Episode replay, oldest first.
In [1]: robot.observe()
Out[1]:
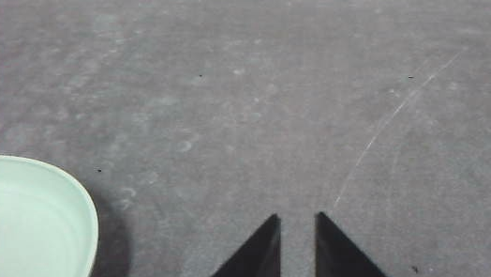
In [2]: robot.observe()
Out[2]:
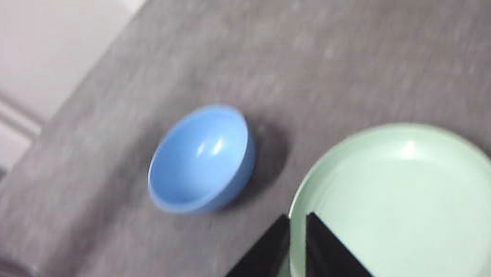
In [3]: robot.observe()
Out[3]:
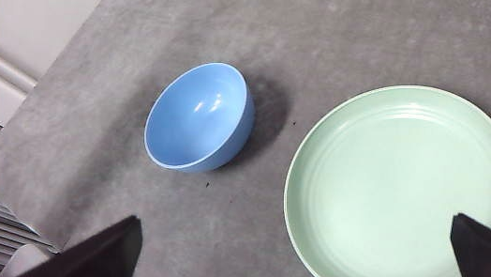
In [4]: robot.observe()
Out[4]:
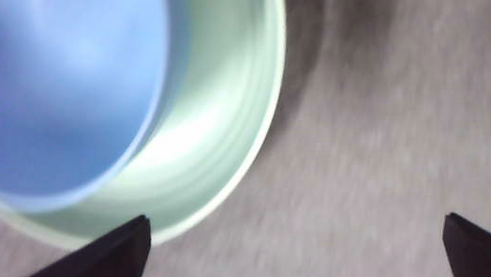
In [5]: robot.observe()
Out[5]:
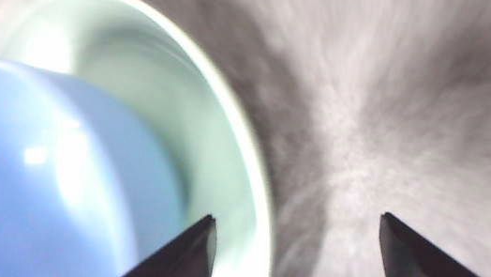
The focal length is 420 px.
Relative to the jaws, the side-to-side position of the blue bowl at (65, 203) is 11.5 cm left.
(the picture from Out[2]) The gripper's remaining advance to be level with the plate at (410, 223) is 21.9 cm.
